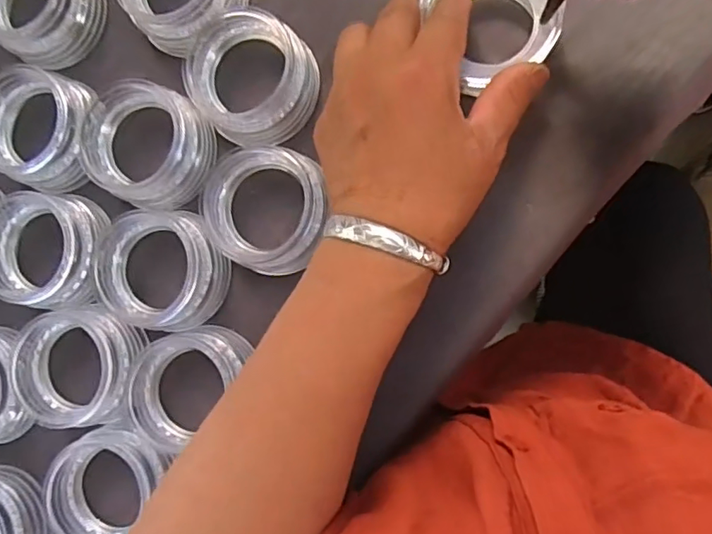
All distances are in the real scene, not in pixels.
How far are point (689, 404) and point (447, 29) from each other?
1.113 ft

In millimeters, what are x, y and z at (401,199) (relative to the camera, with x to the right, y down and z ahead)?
(19, -28, 228)

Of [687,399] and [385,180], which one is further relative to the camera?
[687,399]

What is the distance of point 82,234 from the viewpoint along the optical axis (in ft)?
1.03

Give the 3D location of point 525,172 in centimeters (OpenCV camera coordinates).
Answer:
(8.8, -4.9, 28.5)

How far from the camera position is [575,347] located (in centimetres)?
44.2

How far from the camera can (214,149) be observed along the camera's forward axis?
1.047 ft

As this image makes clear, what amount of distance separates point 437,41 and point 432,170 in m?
0.06

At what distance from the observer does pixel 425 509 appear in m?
0.22

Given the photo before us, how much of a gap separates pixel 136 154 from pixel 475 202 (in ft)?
0.70

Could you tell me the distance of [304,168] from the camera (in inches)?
11.18

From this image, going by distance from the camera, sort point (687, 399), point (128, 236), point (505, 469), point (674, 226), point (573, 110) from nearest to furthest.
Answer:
point (505, 469)
point (573, 110)
point (128, 236)
point (687, 399)
point (674, 226)

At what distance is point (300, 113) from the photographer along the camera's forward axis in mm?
306

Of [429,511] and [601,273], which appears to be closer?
[429,511]

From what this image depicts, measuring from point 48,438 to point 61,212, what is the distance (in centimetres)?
13.9

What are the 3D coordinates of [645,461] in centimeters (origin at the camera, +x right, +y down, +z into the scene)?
(11.8, 7.9, 21.9)

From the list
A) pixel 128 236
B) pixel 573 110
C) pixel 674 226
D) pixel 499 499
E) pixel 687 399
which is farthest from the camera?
pixel 674 226

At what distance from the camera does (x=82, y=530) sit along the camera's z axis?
0.30 meters

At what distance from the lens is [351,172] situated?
0.24 meters

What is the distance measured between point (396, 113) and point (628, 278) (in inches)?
14.48

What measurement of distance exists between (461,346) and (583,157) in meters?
0.12

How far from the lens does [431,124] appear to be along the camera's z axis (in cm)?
22.5

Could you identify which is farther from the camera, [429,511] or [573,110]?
[573,110]
